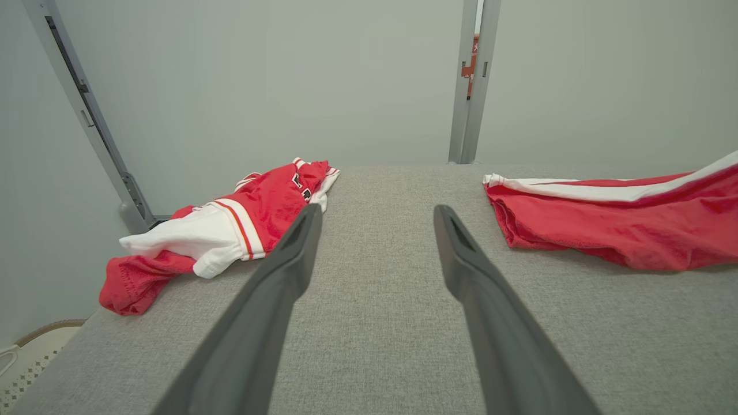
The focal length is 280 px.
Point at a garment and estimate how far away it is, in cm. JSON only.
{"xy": [219, 232], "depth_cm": 27.2}
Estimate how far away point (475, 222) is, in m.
0.319
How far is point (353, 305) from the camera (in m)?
0.238
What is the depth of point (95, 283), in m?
0.580
